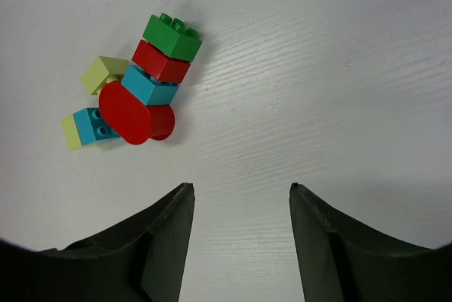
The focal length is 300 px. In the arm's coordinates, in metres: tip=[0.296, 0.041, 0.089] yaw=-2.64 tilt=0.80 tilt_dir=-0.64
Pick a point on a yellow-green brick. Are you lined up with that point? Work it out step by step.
Yellow-green brick: pixel (68, 122)
Where the gripper would land, going straight down: (289, 159)
Gap right in the picture: about -0.205 m
Gap up in the picture: about 0.028 m
Picture right, in the arm's axes = (cos(yaw), sin(yaw)) = (cos(-2.64), sin(-2.64)) = (-0.877, -0.481)
Picture up, in the arm's axes = (-sin(yaw), cos(yaw)) = (0.481, -0.877)
Move = gap right * picture right + gap up * picture up = -0.205 * (-0.877, -0.481) + 0.028 * (0.481, -0.877) = (0.193, 0.074) m
New position = tip + move = (0.296, 0.041) + (0.193, 0.074) = (0.489, 0.115) m
Distance to move = sqrt(0.193^2 + 0.074^2) = 0.207 m
Lined up (within 0.02 m)? 0.207 >= 0.02, so no
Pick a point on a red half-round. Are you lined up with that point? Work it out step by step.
Red half-round: pixel (137, 122)
Where the gripper would land, going straight down: (289, 159)
Gap right in the picture: about -0.119 m
Gap up in the picture: about 0.029 m
Picture right, in the arm's axes = (cos(yaw), sin(yaw)) = (cos(-2.64), sin(-2.64)) = (-0.877, -0.481)
Picture up, in the arm's axes = (-sin(yaw), cos(yaw)) = (0.481, -0.877)
Move = gap right * picture right + gap up * picture up = -0.119 * (-0.877, -0.481) + 0.029 * (0.481, -0.877) = (0.118, 0.032) m
New position = tip + move = (0.296, 0.041) + (0.118, 0.032) = (0.414, 0.073) m
Distance to move = sqrt(0.118^2 + 0.032^2) = 0.122 m
Lined up (within 0.02 m)? 0.122 >= 0.02, so no
